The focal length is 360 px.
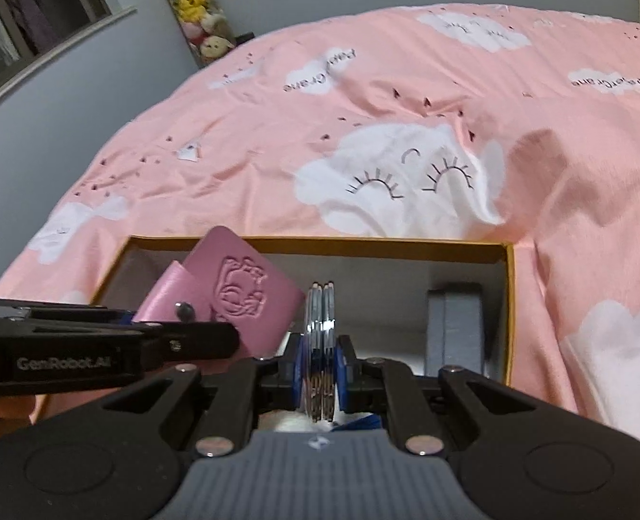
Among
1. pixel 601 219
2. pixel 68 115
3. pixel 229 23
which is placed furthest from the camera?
pixel 229 23

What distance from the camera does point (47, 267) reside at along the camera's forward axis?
373 millimetres

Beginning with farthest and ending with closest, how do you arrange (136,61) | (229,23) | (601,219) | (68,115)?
(229,23)
(136,61)
(68,115)
(601,219)

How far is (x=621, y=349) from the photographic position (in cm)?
14.8

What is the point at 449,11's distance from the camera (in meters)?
0.634

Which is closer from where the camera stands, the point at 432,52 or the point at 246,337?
the point at 246,337

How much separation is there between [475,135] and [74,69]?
169.1cm

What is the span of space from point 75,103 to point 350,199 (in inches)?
61.36

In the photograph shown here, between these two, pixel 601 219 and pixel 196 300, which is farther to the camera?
pixel 601 219

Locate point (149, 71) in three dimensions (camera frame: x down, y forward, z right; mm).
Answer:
(-1020, 1583, -923)

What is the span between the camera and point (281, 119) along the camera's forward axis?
0.550m

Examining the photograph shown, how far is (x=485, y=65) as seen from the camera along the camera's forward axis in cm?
48.8

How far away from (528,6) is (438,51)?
1.438 meters

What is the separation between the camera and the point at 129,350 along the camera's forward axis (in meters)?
0.109

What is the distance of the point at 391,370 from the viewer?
90mm

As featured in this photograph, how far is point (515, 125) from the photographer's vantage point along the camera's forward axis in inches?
10.62

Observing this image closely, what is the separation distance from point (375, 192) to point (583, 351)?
10.18 inches

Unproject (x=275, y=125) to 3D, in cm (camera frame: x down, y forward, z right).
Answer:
(-21.3, 53.5, -7.1)

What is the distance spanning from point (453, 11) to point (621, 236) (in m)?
0.730

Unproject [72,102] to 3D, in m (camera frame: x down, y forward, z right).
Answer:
(-0.703, 1.201, -1.110)

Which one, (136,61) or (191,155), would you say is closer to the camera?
(191,155)

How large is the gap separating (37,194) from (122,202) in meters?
1.062

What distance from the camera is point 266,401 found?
3.51 inches
